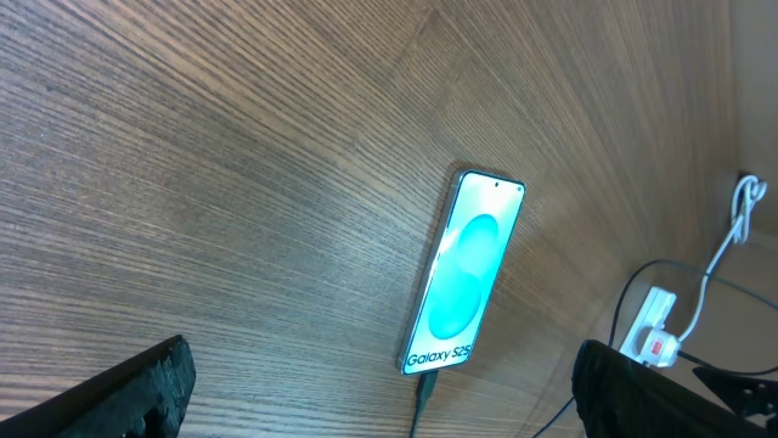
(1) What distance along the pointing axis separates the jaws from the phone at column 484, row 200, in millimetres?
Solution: 166 millimetres
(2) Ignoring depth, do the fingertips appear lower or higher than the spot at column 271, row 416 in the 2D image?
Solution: higher
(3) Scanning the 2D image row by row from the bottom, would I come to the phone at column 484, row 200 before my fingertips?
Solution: no
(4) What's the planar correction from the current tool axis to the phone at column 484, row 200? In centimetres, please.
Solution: 6.2 centimetres to the right / 2.9 centimetres down
